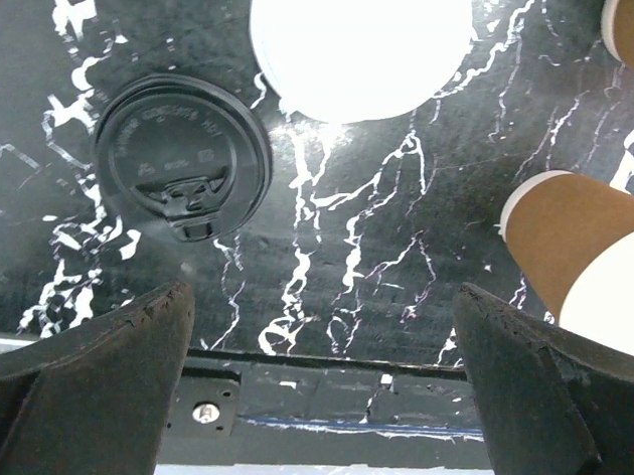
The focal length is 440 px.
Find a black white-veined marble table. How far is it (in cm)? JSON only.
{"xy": [353, 254], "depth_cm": 28.4}
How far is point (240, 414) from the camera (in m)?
0.352
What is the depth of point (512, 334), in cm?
10.2
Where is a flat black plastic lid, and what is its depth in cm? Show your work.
Location: (182, 158)
Edge pixels: (100, 119), (262, 200)
Apparent span = sqrt((262 - 100)**2 + (200 - 119)**2) = 181 px
Physical span ~ 8.7 cm
Depth = focal length * physical span / apparent span = 440 * 8.7 / 181 = 21.1 cm
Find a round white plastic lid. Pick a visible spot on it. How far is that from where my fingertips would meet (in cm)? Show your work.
Where the fingertips would meet: at (322, 289), depth ~ 14.9 cm
Round white plastic lid: at (360, 42), depth ~ 20.4 cm
Ahead = object depth - fingertip depth = 20.4 - 14.9 = 5.5 cm
Right of the fingertips ~ 1.7 cm
Down from the fingertips ~ -10.9 cm
Distance = sqrt(ahead**2 + right**2 + down**2) = sqrt(5.5**2 + 1.7**2 + (-10.9)**2) = 12.3 cm
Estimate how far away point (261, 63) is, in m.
0.209
